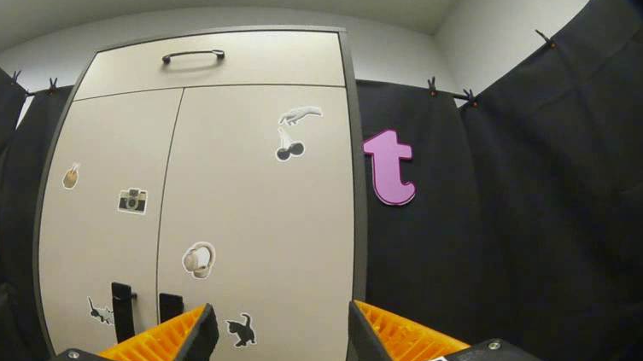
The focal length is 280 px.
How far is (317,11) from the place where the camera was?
6.220 feet

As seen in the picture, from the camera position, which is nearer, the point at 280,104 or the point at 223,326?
the point at 223,326

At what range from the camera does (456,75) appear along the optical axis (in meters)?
1.767

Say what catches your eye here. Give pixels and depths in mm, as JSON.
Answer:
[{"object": "cat sticker", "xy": [242, 329], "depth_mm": 284}, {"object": "top drawer", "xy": [218, 66], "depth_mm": 409}]

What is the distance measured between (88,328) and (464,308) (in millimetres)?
1000

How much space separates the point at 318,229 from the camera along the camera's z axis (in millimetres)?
339

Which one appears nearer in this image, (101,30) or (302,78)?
(302,78)

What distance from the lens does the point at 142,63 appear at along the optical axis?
0.385 metres

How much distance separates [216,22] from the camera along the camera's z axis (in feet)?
5.098

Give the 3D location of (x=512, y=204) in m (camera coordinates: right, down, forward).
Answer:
(0.622, 0.085, 0.716)

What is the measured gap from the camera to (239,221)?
0.330 meters

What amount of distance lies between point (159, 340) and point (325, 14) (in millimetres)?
2427

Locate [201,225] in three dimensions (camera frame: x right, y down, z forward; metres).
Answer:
(-0.153, 0.067, 0.321)

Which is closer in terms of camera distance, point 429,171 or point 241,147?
point 241,147

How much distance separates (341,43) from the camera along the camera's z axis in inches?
18.44

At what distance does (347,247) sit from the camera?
336 mm

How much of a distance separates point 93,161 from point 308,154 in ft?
1.117

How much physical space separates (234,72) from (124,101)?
0.202 m
